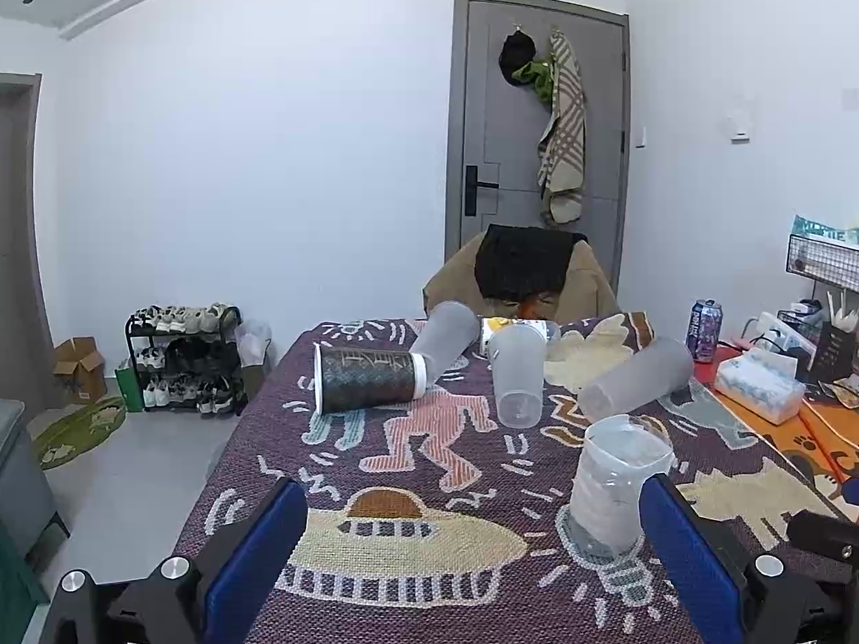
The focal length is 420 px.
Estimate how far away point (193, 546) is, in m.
0.262
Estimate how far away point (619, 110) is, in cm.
174.0
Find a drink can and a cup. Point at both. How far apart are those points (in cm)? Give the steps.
Drink can: at (703, 330), depth ≈ 70.5 cm
Cup: at (518, 348), depth ≈ 56.3 cm
Difference in the image plane ≈ 37.9 cm
Depth difference = 70.5 - 56.3 = 14.2 cm
Total distance = sqrt(difference in the image plane^2 + depth difference^2) = sqrt(37.9^2 + 14.2^2) = 40.5 cm
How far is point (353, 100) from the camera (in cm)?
158.8
